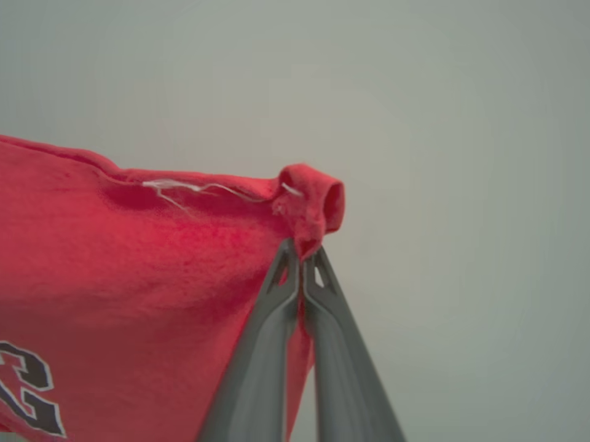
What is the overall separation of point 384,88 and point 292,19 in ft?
0.448

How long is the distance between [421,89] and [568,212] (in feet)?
0.712

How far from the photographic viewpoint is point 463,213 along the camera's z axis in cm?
36.4

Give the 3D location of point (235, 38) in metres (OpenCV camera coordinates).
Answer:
(-0.073, -0.224, 0.364)

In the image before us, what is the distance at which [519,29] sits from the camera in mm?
309

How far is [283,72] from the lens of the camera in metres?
0.368

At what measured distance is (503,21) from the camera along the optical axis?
311 millimetres

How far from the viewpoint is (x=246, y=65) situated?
0.371 metres

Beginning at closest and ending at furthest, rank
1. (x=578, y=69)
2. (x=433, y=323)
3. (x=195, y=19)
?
1. (x=578, y=69)
2. (x=195, y=19)
3. (x=433, y=323)

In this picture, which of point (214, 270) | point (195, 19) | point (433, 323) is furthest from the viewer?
point (433, 323)

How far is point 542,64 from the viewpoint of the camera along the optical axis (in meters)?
0.311

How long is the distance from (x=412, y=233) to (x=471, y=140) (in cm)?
12.6

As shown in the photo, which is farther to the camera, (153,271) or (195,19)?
(195,19)

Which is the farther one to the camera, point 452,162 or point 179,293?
point 452,162

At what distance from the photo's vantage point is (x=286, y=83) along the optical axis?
1.218ft

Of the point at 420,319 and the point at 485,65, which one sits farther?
the point at 420,319

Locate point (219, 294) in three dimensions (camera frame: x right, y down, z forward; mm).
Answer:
(-37, 36, 145)

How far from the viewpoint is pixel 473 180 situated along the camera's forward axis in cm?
35.4

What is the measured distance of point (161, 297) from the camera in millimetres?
151

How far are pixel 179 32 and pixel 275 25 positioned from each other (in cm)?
12.0

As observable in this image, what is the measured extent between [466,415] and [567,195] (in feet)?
1.027

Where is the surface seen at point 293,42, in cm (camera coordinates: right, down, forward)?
(-0.2, -21.4, 35.8)

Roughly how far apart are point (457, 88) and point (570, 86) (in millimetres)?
112
